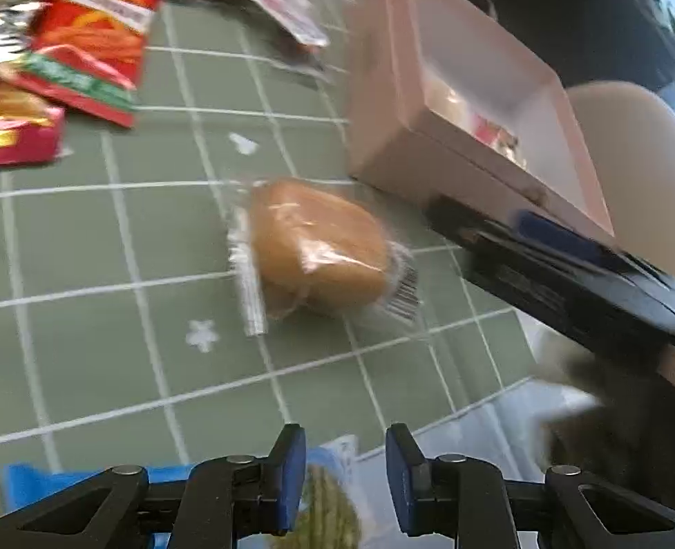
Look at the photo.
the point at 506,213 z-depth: 32.8 cm
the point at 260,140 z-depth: 27.1 cm
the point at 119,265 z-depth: 19.8 cm
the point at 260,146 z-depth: 26.9 cm
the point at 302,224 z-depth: 21.0 cm
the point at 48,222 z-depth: 18.6 cm
